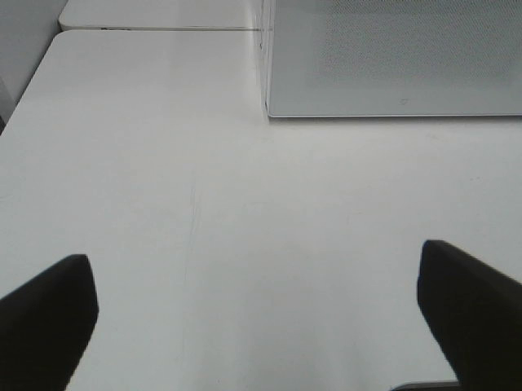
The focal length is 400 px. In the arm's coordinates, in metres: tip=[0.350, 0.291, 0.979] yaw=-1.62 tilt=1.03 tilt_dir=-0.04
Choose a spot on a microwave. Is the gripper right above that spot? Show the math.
Microwave: pixel (391, 62)
Going straight down, the gripper lands: below the image
Gap right in the image ≈ 0.156 m
Gap up in the image ≈ 0.348 m
Image right, in the arm's axes = (cos(yaw), sin(yaw)) = (cos(-1.62), sin(-1.62)) = (-0.049, -0.999)
Image up, in the arm's axes = (-sin(yaw), cos(yaw)) = (0.999, -0.049)
Move = gap right × image right + gap up × image up = 0.156 × (-0.049, -0.999) + 0.348 × (0.999, -0.049) = (0.340, -0.173) m
Goal = tip + move = (0.350, 0.291) + (0.340, -0.173) = (0.690, 0.118) m
Distance to move = √(0.340² + (-0.173)²) = 0.381 m
Lined up (within 0.02 m)? 0.381 ≥ 0.02, so no
